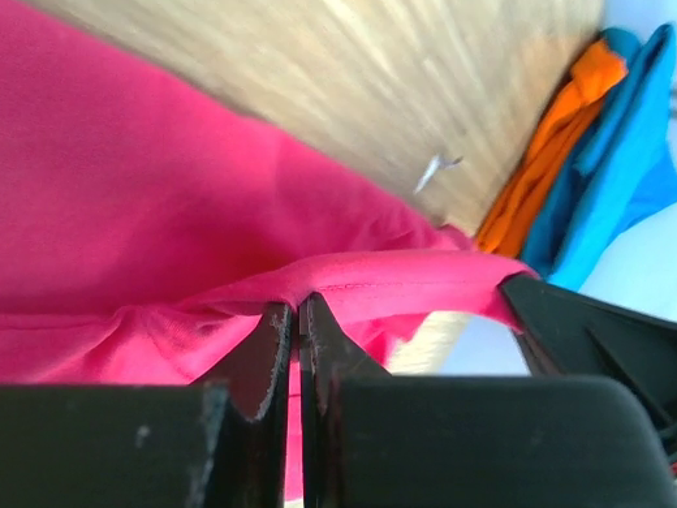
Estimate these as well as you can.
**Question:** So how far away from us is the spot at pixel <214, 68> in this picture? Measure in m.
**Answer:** 0.137 m

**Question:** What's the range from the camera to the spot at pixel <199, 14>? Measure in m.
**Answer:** 0.125 m

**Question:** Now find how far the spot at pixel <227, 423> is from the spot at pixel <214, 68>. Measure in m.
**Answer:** 0.122 m

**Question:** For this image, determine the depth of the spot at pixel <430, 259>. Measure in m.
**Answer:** 0.198 m

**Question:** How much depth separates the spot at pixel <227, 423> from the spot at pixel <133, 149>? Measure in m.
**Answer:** 0.089 m

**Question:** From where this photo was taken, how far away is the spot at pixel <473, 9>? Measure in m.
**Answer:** 0.236 m

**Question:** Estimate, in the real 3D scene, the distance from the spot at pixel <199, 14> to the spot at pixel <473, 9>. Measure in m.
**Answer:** 0.157 m

